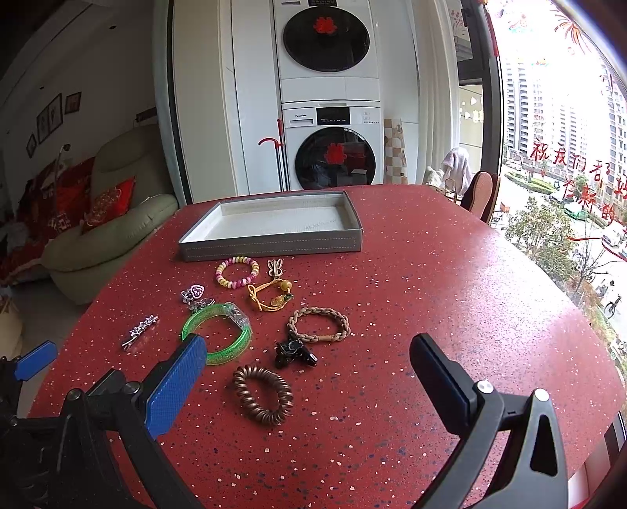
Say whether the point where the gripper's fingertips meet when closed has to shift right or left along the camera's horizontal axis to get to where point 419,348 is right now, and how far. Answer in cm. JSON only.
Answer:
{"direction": "right", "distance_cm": 4.7}

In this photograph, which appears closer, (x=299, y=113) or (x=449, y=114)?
(x=449, y=114)

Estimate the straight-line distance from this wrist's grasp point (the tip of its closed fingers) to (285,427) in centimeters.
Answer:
8.6

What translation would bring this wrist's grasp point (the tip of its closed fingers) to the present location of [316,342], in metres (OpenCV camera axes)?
(0.008, 0.033, 0.090)

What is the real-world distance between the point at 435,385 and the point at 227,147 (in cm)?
122.4

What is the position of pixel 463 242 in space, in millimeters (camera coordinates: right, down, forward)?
(271, -44, 353)

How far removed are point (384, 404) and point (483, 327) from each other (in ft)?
0.467

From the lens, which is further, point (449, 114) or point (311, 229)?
point (449, 114)

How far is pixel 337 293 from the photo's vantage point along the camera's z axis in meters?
0.277

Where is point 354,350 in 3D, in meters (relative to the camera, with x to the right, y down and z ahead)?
(0.043, 0.075, 0.207)

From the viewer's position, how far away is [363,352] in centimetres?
20.3

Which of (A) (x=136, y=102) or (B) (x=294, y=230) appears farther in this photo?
(A) (x=136, y=102)

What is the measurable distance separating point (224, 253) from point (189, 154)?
993mm

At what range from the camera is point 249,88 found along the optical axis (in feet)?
3.624

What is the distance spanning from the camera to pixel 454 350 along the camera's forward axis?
0.187 m

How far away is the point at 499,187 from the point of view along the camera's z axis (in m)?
0.747

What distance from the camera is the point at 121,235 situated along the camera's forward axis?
86.1cm

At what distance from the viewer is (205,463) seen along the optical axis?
0.120 m

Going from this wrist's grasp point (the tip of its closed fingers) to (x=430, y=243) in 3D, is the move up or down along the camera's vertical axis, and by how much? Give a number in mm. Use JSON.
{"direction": "up", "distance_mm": 75}

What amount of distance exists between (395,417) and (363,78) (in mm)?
1543

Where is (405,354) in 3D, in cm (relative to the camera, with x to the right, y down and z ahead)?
(8.9, 7.9, 19.5)

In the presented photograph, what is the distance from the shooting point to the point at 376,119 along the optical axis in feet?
3.953

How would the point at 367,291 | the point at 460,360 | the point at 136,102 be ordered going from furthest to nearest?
1. the point at 136,102
2. the point at 367,291
3. the point at 460,360

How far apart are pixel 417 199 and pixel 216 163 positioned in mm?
963

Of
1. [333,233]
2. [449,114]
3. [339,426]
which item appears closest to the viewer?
[339,426]

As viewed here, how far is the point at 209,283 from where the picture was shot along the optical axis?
0.313m

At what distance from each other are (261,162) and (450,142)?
1.108m
